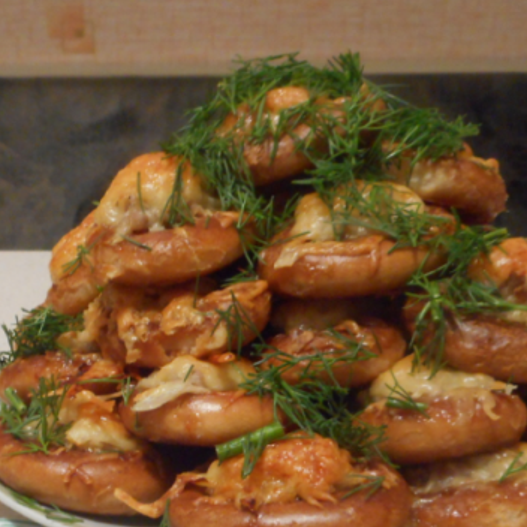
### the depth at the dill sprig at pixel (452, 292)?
429 millimetres

